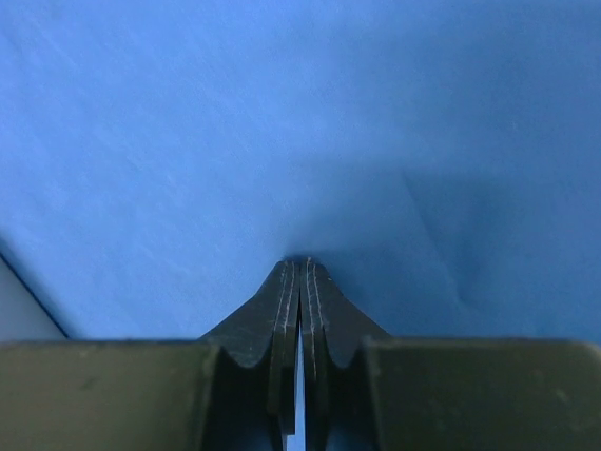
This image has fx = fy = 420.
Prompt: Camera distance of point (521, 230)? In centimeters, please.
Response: 12.6 centimeters

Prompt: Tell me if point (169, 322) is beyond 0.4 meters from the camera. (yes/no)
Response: no

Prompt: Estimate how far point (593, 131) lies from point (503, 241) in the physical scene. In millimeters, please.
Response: 39 millimeters

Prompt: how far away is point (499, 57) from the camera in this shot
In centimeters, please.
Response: 11.2 centimeters

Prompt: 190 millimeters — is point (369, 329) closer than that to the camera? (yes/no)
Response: yes

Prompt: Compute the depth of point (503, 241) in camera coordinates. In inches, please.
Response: 5.0 inches

